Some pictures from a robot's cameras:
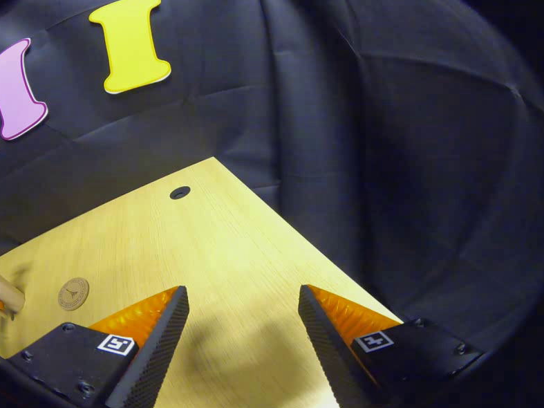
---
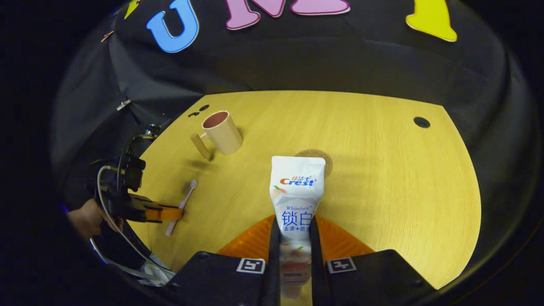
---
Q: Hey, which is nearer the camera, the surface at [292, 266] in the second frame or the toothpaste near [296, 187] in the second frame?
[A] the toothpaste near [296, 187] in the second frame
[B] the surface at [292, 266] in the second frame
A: [B] the surface at [292, 266] in the second frame
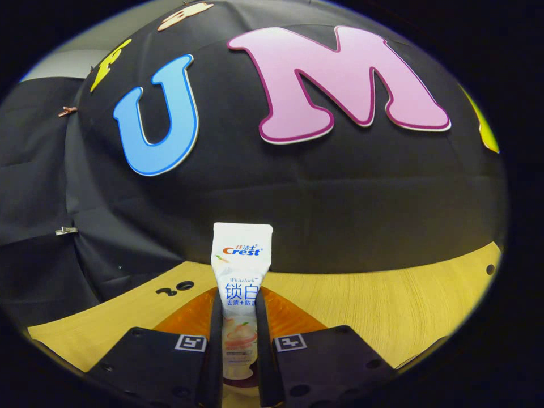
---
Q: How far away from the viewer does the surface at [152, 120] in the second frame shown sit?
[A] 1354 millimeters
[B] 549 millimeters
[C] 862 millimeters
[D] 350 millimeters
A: [C] 862 millimeters
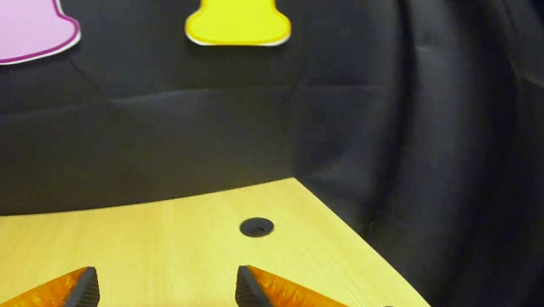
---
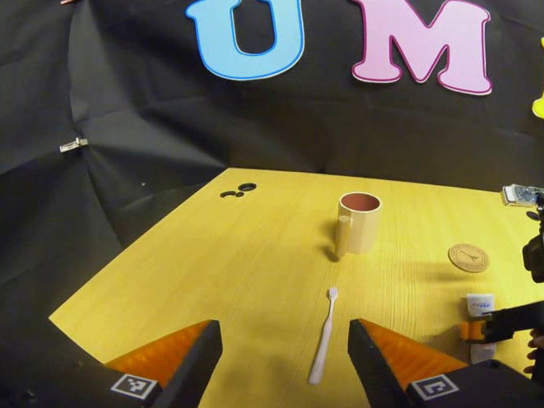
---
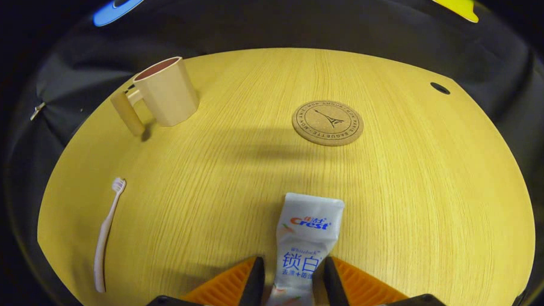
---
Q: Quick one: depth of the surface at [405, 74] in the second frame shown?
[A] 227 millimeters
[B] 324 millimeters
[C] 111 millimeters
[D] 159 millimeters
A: [B] 324 millimeters
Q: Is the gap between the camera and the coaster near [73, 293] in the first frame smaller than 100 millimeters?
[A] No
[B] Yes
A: [A] No
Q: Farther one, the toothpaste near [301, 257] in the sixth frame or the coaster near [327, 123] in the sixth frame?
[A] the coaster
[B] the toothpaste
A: [A] the coaster
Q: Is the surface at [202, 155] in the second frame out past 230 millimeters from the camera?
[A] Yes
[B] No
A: [A] Yes
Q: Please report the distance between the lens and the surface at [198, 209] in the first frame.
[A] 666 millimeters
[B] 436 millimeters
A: [B] 436 millimeters
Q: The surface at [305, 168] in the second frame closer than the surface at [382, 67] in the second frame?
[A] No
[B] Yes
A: [B] Yes
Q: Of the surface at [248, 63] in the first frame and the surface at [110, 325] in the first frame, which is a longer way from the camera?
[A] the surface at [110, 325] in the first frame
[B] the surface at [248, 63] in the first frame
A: [B] the surface at [248, 63] in the first frame
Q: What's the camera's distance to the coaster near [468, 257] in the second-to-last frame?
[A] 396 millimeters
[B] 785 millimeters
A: [A] 396 millimeters
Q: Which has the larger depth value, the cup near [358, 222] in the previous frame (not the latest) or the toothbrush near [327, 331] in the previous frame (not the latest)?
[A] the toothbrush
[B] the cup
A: [B] the cup
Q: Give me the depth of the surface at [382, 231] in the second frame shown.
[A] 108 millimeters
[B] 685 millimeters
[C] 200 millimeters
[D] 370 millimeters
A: [C] 200 millimeters
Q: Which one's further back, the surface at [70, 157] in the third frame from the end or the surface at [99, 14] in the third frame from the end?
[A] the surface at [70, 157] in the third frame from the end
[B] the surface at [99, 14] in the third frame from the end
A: [A] the surface at [70, 157] in the third frame from the end
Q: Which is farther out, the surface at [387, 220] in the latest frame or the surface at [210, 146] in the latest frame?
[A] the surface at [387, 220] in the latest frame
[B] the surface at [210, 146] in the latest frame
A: [B] the surface at [210, 146] in the latest frame
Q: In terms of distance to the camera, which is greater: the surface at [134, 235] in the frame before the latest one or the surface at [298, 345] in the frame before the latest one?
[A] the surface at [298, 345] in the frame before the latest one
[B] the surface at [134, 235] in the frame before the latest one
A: [B] the surface at [134, 235] in the frame before the latest one
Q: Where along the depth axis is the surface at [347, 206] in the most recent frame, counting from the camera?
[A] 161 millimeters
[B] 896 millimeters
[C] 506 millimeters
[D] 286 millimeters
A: [A] 161 millimeters
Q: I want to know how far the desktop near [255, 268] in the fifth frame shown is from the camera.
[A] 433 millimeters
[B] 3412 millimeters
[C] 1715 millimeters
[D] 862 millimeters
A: [A] 433 millimeters
